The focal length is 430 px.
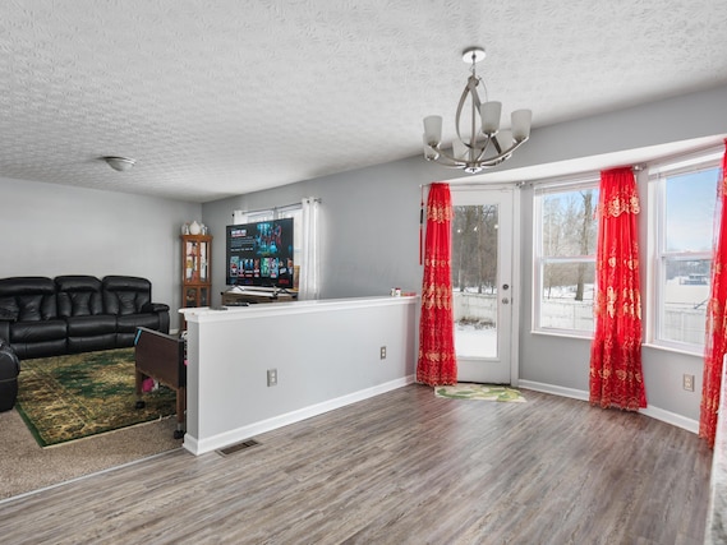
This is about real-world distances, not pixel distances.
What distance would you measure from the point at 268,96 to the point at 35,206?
4947 mm

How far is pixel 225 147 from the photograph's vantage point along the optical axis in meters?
4.21

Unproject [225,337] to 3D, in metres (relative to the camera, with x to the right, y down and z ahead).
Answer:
(-0.92, 0.43, 2.84)

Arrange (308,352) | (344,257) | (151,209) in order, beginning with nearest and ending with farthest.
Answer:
(308,352) < (344,257) < (151,209)

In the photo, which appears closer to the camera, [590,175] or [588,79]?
[588,79]

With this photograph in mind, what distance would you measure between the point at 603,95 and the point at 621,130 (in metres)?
0.40

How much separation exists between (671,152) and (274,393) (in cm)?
347

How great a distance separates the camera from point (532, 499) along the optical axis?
7.42 feet

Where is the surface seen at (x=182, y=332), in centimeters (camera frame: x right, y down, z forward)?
(-138, 45, 322)

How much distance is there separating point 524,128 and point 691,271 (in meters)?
2.25

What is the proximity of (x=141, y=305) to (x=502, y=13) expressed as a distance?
253 inches

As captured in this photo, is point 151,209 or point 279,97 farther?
point 151,209

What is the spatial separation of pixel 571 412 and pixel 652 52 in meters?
2.63

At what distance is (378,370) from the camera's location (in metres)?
4.07

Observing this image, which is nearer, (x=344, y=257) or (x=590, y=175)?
(x=590, y=175)

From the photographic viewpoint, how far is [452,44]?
7.61ft

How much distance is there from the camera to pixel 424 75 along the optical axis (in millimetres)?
2706

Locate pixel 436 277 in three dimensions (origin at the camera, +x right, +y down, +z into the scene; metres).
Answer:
(0.72, 0.05, 4.35)

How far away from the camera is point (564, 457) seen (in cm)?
276

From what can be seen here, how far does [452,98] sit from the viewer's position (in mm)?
3056

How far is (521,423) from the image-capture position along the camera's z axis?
334 centimetres

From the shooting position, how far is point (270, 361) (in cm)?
312

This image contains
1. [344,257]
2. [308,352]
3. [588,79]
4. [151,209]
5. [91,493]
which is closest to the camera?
[91,493]
